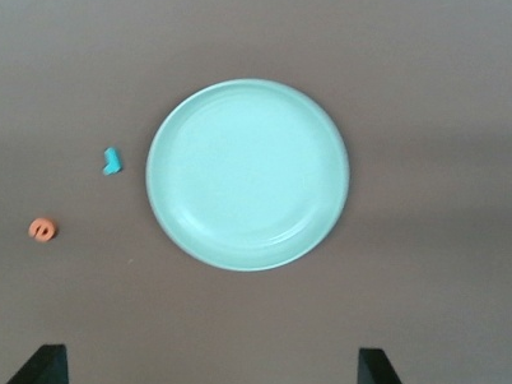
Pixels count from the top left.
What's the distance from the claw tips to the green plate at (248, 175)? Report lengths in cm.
35.4
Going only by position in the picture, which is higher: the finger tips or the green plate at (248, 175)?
the green plate at (248, 175)
